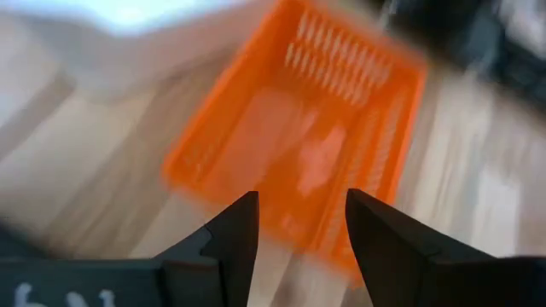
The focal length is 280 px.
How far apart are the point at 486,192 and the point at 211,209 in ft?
0.810

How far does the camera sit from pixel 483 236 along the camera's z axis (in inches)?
9.09

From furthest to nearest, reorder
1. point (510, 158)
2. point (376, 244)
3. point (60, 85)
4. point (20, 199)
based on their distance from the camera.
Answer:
point (510, 158), point (60, 85), point (20, 199), point (376, 244)

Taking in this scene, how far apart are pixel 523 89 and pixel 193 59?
39.5 centimetres

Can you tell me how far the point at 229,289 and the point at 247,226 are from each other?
2.0 cm

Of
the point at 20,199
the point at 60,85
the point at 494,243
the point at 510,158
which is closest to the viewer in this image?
the point at 20,199

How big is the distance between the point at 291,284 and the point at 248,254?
0.107 metres

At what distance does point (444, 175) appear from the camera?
24.5 centimetres

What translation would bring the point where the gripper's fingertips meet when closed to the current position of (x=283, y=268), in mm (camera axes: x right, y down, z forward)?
(-4, 56, 72)

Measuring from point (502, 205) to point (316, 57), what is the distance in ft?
0.712

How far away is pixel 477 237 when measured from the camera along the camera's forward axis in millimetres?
229

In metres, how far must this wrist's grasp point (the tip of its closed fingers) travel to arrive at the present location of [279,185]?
0.094

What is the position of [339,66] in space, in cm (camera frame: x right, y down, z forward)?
(5.9, -7.8, 24.3)

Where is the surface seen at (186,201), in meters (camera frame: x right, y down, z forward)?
(-0.057, 0.031, 0.181)

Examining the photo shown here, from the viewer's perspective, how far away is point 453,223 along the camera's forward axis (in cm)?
22.8

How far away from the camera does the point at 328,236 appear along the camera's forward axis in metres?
0.196

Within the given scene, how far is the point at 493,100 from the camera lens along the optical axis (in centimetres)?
30.6

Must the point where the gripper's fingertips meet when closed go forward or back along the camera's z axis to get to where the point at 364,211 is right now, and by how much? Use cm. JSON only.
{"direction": "back", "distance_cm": 2.3}

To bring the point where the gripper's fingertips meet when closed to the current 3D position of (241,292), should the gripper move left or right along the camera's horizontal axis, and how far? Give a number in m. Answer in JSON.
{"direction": "left", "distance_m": 0.020}

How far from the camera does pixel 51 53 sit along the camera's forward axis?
0.192 metres

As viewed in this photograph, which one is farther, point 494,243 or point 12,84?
point 494,243

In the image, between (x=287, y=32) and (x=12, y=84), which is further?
(x=287, y=32)

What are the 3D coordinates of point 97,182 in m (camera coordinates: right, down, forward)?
(-0.109, 0.017, 0.170)

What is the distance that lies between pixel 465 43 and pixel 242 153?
285 millimetres

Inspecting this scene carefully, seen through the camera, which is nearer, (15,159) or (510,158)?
(15,159)

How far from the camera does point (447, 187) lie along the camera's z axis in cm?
24.1

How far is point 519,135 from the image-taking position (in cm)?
29.4
